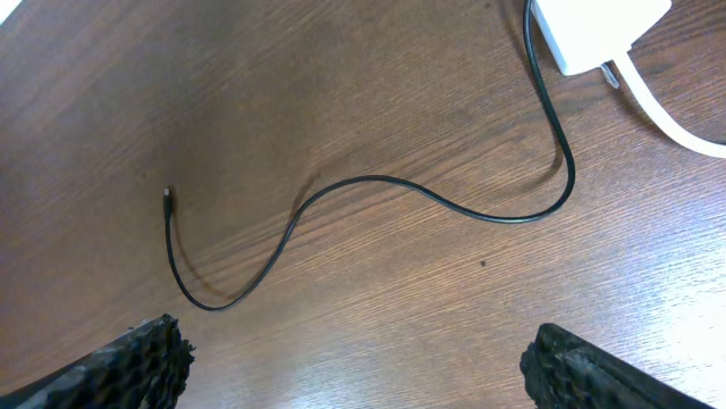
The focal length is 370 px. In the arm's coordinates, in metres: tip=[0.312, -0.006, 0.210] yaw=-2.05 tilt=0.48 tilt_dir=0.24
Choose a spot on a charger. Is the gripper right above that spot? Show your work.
Charger: at (593, 28)
Where the gripper would land: (449, 228)
Offset right in the picture ≈ 0.092 m
Offset up in the picture ≈ 0.139 m
Picture right, in the arm's axes = (cos(yaw), sin(yaw)) = (cos(-2.05), sin(-2.05)) = (-0.461, -0.887)
Picture up, in the arm's axes = (-sin(yaw), cos(yaw)) = (0.887, -0.461)
Move = offset right · picture right + offset up · picture up = 0.092 · (-0.461, -0.887) + 0.139 · (0.887, -0.461) = (0.081, -0.146) m
Goal = tip + move = (0.312, -0.006) + (0.081, -0.146) = (0.393, -0.152) m
Length of the move = √(0.081² + (-0.146)²) = 0.167 m
Lined up (within 0.02 m)? 0.167 ≥ 0.02, so no
